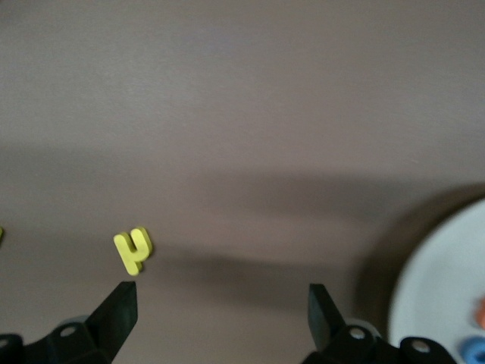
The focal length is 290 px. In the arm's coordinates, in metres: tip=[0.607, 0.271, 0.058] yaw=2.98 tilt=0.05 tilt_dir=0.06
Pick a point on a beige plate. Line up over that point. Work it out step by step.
Beige plate: pixel (444, 288)
Where the gripper would land: (233, 251)
Error right in the image ≈ 0.156 m
Error up in the image ≈ -0.026 m
Image right, in the arm's axes = (cos(yaw), sin(yaw)) = (cos(2.98), sin(2.98)) = (-0.987, 0.161)
Image up, in the arm's axes = (-sin(yaw), cos(yaw)) = (-0.161, -0.987)
Move = error right × image right + error up × image up = 0.156 × (-0.987, 0.161) + (-0.026) × (-0.161, -0.987) = (-0.150, 0.051) m
Goal = tip + move = (0.607, 0.271) + (-0.150, 0.051) = (0.457, 0.322) m
Distance to move = √((-0.150)² + 0.051²) = 0.158 m
Lined up before moving (within 0.02 m)? 0.158 ≥ 0.02, so no
